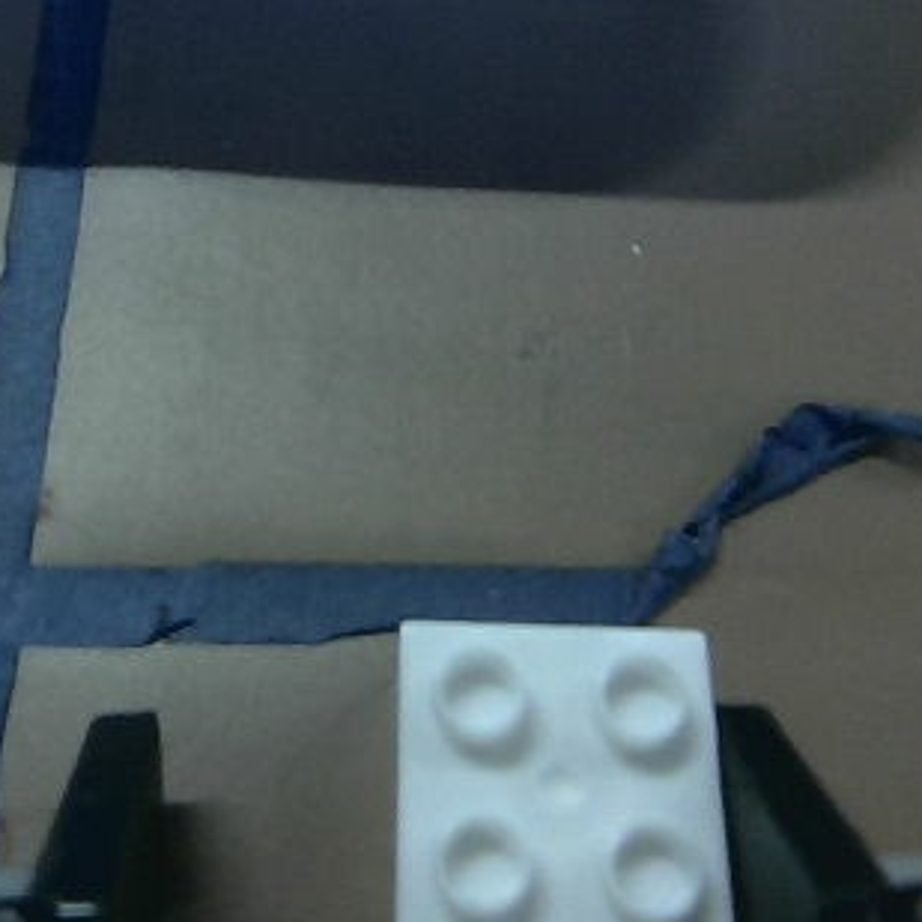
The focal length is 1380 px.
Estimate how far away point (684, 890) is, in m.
0.13
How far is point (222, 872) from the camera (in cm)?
15.3
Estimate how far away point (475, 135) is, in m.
0.20
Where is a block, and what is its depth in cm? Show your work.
Pixel: (559, 759)
Opposite edges: (401, 798), (720, 804)
Apparent size = √((720 - 401)² + (804 - 798)²) = 319 px
True size ≈ 3.1 cm
Depth = focal length × true size / apparent size = 1380 × 3.1 / 319 = 13.4 cm
